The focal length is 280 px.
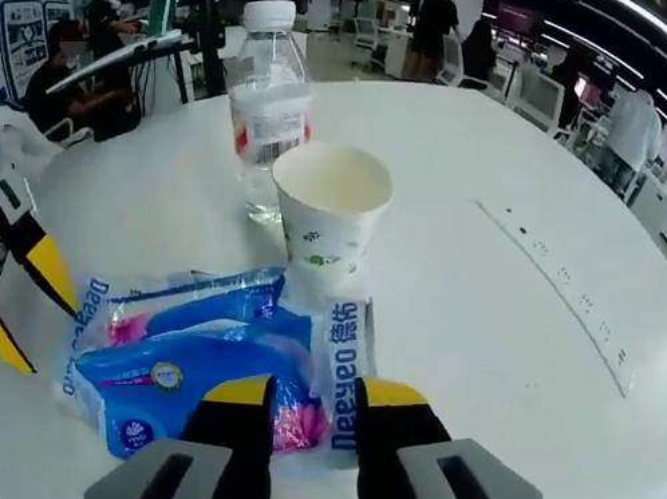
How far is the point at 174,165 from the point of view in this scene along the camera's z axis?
0.964ft

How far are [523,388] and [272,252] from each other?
0.223 m

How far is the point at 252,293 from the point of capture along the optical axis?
0.539 ft

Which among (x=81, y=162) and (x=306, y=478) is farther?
(x=81, y=162)

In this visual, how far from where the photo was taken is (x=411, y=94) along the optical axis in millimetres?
572

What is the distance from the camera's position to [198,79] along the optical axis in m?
1.558

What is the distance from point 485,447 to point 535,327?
0.114m

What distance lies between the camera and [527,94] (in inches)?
64.80

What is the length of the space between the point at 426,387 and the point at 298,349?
89 millimetres

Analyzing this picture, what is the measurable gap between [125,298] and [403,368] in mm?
192

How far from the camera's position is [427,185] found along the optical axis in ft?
1.007

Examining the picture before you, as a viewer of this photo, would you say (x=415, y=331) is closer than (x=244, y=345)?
No

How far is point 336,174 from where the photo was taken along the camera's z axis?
175 mm

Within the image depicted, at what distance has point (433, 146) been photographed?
1.254ft

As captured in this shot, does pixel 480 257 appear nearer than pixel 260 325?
No

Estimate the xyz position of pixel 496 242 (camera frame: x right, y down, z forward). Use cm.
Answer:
(16.6, -0.7, 25.4)

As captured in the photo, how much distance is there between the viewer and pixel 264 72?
0.478 ft

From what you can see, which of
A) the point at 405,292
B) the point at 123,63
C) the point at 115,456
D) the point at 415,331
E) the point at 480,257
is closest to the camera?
the point at 115,456

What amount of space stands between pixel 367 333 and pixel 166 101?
5.946ft

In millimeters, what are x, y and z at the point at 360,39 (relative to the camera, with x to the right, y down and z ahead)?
(534, -3490, 3743)

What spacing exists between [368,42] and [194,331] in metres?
4.893

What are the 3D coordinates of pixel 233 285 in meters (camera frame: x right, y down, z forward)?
(-0.062, 0.023, 0.168)

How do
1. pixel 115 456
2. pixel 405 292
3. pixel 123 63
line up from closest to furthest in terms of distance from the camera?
pixel 115 456 → pixel 405 292 → pixel 123 63
